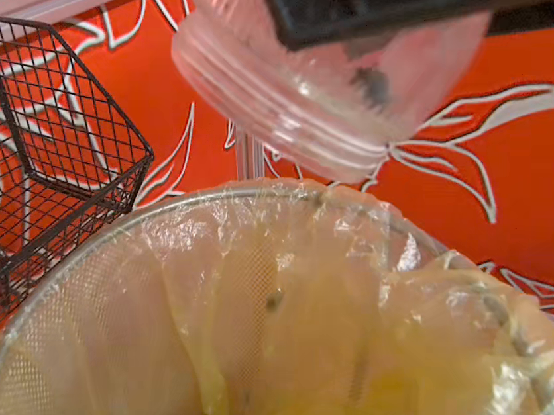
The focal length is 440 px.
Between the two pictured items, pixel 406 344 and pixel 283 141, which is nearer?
pixel 283 141

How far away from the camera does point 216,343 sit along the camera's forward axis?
0.347 m

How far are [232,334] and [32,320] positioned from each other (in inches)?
6.36

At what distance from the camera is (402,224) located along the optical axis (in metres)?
0.280

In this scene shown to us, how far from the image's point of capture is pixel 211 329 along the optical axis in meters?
0.338

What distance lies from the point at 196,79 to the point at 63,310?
18.1 cm

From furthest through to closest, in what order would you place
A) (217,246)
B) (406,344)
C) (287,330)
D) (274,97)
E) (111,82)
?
(111,82)
(287,330)
(217,246)
(406,344)
(274,97)

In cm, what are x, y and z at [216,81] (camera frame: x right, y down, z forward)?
(-1.8, -3.3, 12.7)

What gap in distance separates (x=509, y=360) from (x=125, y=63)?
418 millimetres

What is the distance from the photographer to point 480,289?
0.789ft

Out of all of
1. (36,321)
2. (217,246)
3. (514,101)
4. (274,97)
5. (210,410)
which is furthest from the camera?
(514,101)

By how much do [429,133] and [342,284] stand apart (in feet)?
1.297

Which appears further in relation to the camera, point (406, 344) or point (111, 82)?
point (111, 82)

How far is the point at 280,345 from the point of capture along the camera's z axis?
35.3 centimetres

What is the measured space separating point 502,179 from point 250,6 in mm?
566

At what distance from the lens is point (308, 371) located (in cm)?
35.9

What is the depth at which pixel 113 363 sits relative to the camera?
294mm

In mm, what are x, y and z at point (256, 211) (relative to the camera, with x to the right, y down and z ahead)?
(-16, 3, 313)

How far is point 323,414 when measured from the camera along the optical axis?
383 millimetres

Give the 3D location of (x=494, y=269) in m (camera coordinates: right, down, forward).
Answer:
(0.293, 0.082, 0.681)

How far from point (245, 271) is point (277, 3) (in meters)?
0.235

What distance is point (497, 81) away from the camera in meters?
0.556

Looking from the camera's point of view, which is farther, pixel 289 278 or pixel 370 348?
pixel 289 278
